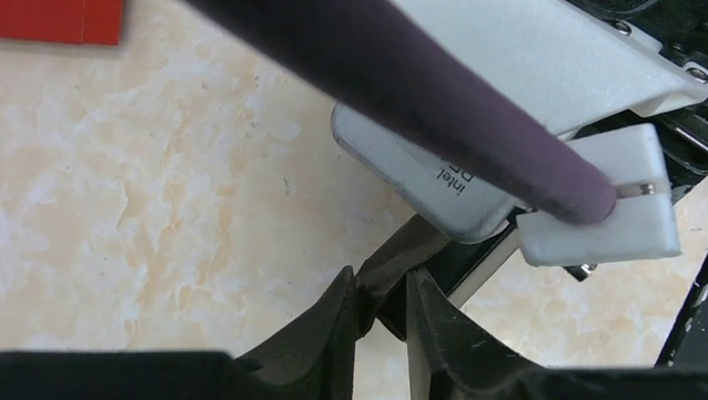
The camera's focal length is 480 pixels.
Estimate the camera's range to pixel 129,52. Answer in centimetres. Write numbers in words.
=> Thirty centimetres
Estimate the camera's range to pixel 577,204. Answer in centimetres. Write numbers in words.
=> Six centimetres
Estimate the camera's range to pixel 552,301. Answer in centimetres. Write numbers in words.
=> Twenty-six centimetres
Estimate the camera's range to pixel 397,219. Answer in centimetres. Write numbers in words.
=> Twenty-seven centimetres
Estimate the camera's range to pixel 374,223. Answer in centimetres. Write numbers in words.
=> Twenty-seven centimetres
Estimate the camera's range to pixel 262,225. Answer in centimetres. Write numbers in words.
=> Twenty-eight centimetres
